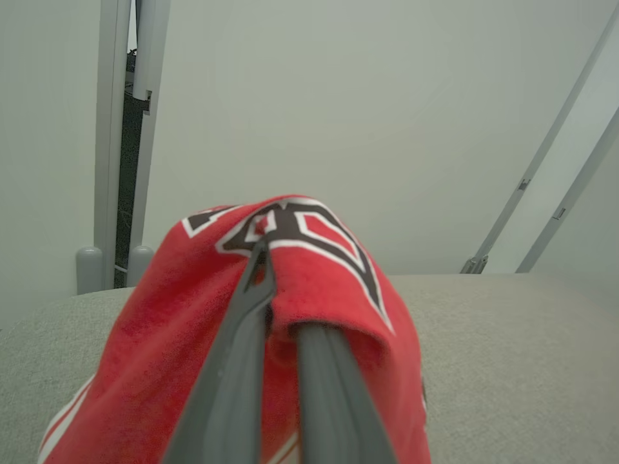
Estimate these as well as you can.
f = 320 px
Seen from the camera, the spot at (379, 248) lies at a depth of 34.0 inches.
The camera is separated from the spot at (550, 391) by 13.4 inches.
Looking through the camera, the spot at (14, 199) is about 15.6 inches away.
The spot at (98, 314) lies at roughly 11.0 inches from the camera.
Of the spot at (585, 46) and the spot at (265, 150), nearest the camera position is the spot at (265, 150).
